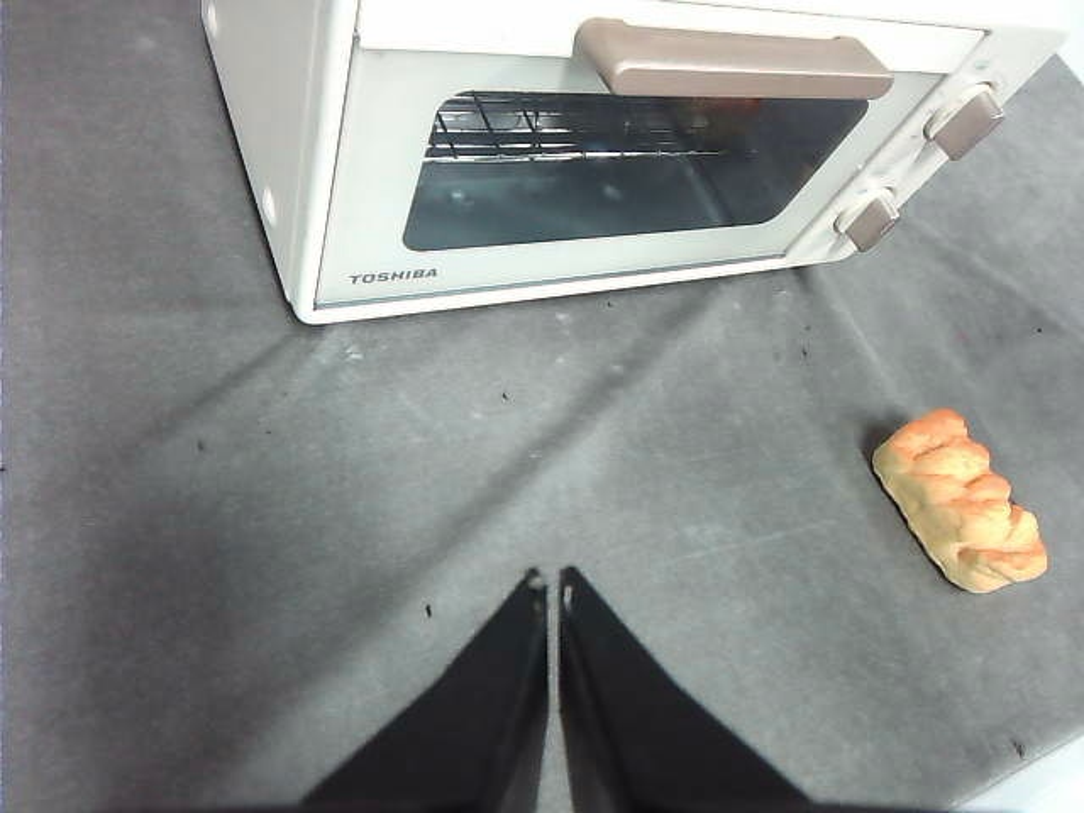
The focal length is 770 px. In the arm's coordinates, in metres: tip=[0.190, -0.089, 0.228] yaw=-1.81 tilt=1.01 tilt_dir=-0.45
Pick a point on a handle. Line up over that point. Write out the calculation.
Handle: pixel (737, 63)
Spot straight below the gripper: (388, 782)
Gap right in the image ≈ 0.070 m
Gap up in the image ≈ 0.198 m
Image right, in the arm's axes = (cos(yaw), sin(yaw)) = (cos(-1.81), sin(-1.81)) = (-0.237, -0.972)
Image up, in the arm's axes = (-sin(yaw), cos(yaw)) = (0.972, -0.237)
Move = gap right × image right + gap up × image up = 0.070 × (-0.237, -0.972) + 0.198 × (0.972, -0.237) = (0.176, -0.115) m
Target = tip + move = (0.190, -0.089) + (0.176, -0.115) = (0.366, -0.204) m
Distance to move = √(0.176² + (-0.115)²) = 0.210 m
Lined up to begin with (within 0.02 m)? 0.210 ≥ 0.02, so no
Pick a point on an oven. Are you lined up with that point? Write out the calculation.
Oven: pixel (337, 171)
Spot straight below the gripper: (388, 782)
Gap right in the image ≈ -0.056 m
Gap up in the image ≈ 0.173 m
Image right, in the arm's axes = (cos(yaw), sin(yaw)) = (cos(-1.81), sin(-1.81)) = (-0.237, -0.972)
Image up, in the arm's axes = (-sin(yaw), cos(yaw)) = (0.972, -0.237)
Move = gap right × image right + gap up × image up = -0.056 × (-0.237, -0.972) + 0.173 × (0.972, -0.237) = (0.181, 0.013) m
Target = tip + move = (0.190, -0.089) + (0.181, 0.013) = (0.371, -0.076) m
Distance to move = √(0.181² + 0.013²) = 0.181 m
Lined up (within 0.02 m)? 0.181 ≥ 0.02, so no
